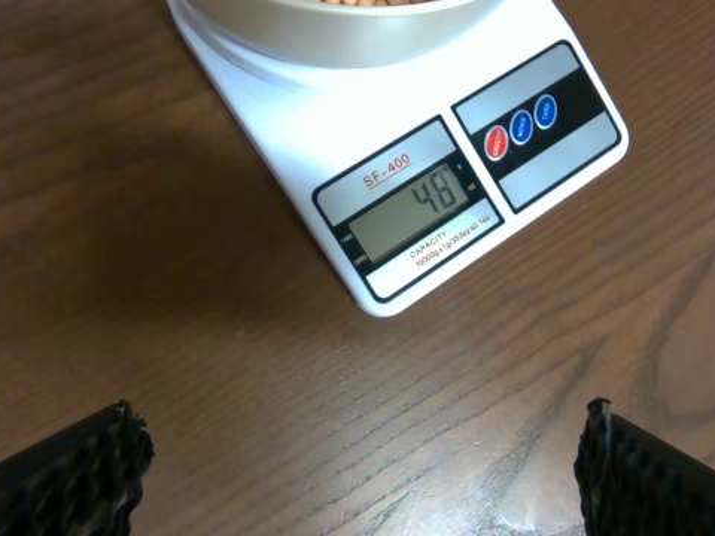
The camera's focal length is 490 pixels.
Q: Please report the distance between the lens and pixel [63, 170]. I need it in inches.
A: 8.1 inches
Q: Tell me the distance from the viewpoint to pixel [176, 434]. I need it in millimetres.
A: 198 millimetres
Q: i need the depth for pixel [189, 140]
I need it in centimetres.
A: 21.4 centimetres
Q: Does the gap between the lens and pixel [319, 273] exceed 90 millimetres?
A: yes
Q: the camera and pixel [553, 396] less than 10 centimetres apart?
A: no
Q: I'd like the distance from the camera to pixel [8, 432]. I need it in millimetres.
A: 190 millimetres
